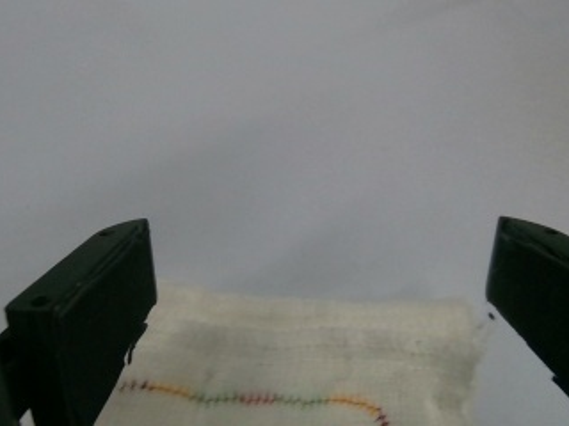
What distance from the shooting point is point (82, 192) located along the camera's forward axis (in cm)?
18.5

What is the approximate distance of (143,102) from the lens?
0.722 ft

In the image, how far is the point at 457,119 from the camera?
0.23 metres

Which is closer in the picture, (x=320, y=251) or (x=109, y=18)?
(x=320, y=251)

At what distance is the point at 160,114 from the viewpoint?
21.6 cm

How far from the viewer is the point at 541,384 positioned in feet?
0.50

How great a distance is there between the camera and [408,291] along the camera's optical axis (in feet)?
0.56

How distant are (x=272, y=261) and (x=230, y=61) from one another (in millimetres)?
142

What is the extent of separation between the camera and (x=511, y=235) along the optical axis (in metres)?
0.09

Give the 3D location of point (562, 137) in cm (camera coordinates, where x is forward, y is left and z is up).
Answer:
(23.1, -16.7, 4.5)

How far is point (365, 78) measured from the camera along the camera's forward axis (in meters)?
0.25

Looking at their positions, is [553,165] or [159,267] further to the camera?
[553,165]

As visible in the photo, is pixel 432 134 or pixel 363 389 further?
pixel 432 134

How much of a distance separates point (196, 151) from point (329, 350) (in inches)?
4.70

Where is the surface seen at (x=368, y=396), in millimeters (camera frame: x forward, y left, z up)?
(146, -32, -70)

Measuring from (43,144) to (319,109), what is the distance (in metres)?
0.15

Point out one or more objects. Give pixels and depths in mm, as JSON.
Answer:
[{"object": "cloth", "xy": [304, 364], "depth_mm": 151}]

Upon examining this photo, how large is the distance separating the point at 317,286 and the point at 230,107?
0.385ft
